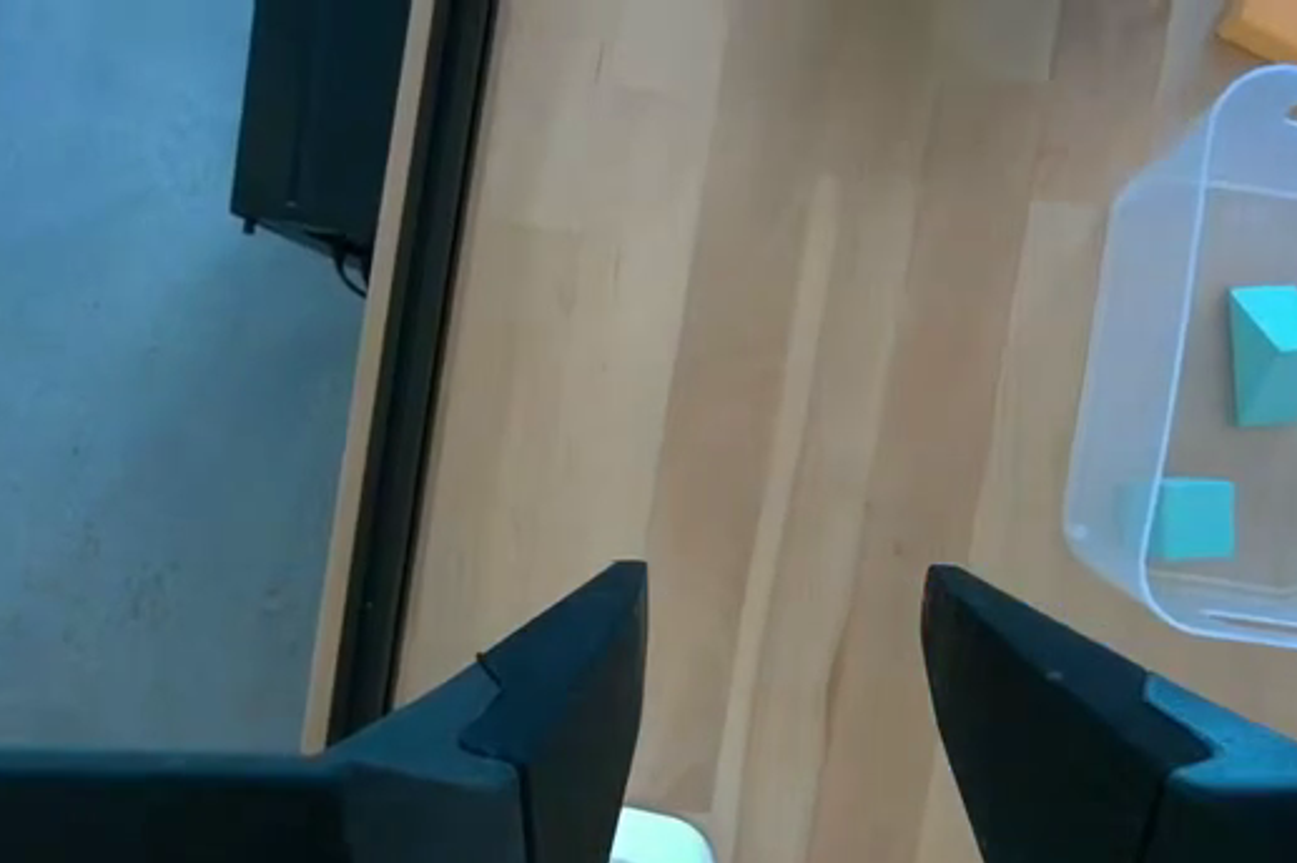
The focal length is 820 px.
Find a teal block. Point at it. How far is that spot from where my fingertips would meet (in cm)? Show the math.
Where the fingertips would meet: at (790, 604), depth: about 11.0 cm
Teal block: at (1290, 347), depth: about 32.3 cm
Ahead = object depth - fingertip depth = 32.3 - 11.0 = 21.3 cm
Right of the fingertips: about 22.1 cm
Down from the fingertips: about -6.5 cm
Distance = sqrt(ahead^2 + right^2 + down^2) = sqrt(21.3^2 + 22.1^2 + (-6.5)^2) = 31.4 cm
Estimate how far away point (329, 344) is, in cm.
117.2
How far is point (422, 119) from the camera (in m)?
0.341
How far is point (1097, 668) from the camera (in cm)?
7.4
